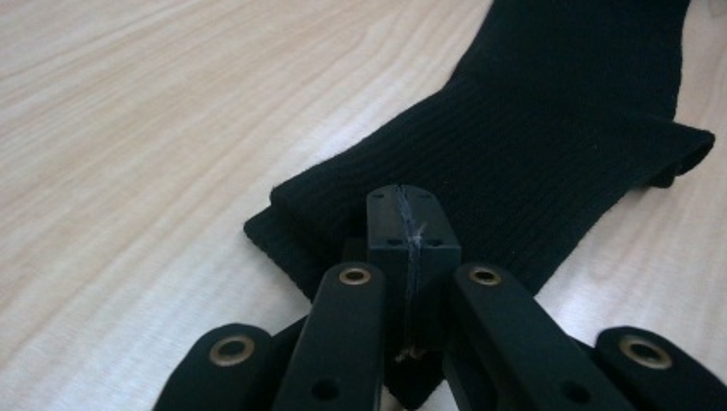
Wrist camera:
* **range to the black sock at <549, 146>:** 13.2 centimetres
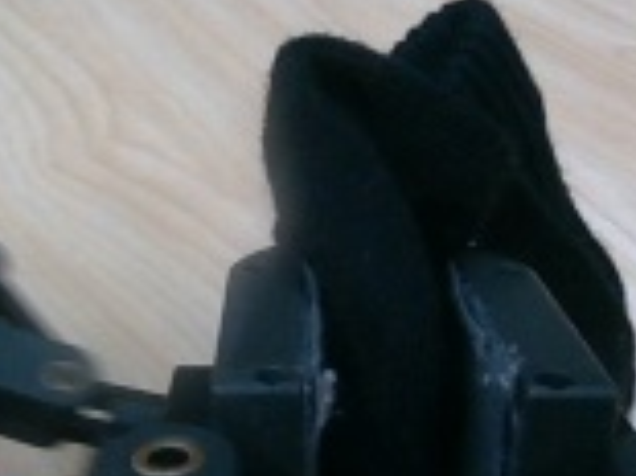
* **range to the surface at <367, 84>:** 9.3 centimetres
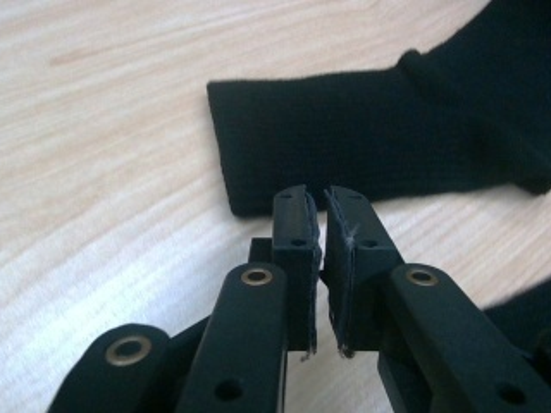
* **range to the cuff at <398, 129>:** 16.1 centimetres
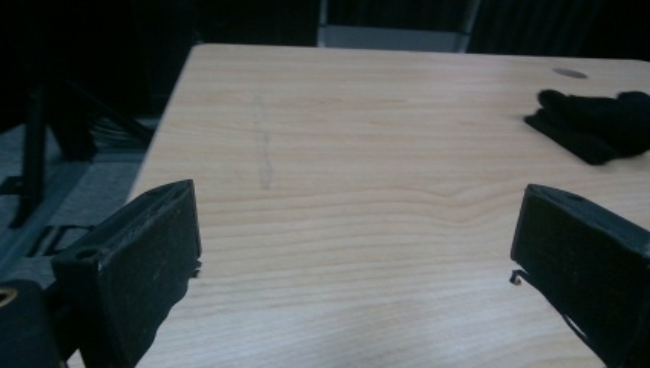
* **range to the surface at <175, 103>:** 30.6 centimetres
